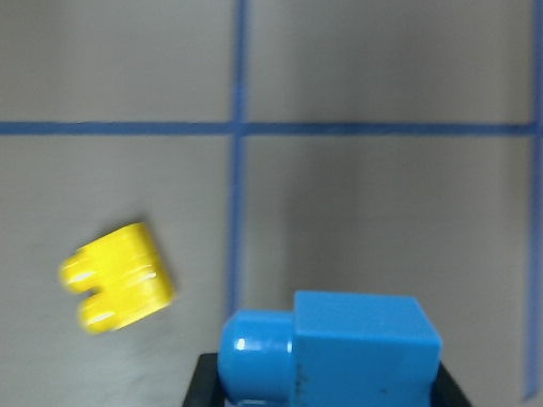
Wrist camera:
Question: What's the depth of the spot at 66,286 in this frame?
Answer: Maybe 37.2 centimeters.

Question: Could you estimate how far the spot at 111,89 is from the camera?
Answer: Roughly 37.3 centimeters.

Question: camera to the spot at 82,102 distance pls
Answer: Roughly 37.2 centimeters.

